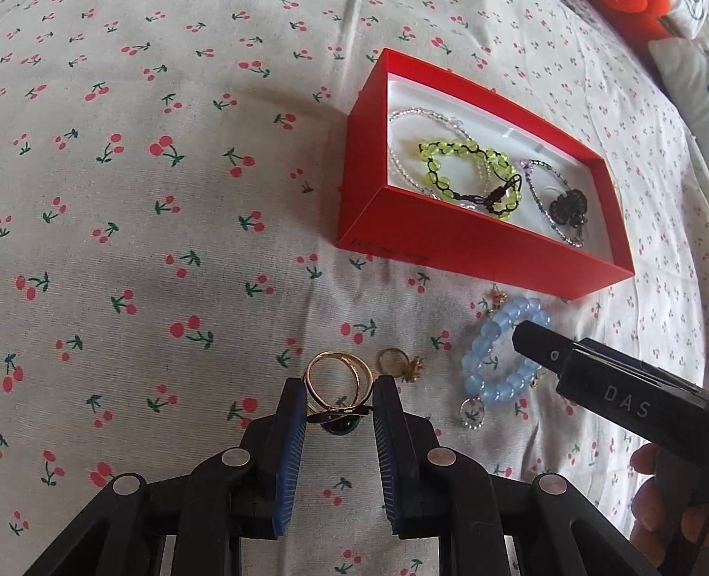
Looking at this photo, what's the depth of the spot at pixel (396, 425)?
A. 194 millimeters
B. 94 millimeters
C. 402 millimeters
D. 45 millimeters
B. 94 millimeters
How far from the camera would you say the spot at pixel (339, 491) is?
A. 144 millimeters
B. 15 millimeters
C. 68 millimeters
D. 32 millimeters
A. 144 millimeters
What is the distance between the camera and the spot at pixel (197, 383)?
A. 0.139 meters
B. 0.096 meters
A. 0.139 meters
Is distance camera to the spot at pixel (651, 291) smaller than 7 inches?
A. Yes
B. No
B. No
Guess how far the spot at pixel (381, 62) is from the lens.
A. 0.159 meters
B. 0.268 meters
A. 0.159 meters
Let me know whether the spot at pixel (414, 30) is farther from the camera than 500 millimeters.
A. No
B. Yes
A. No
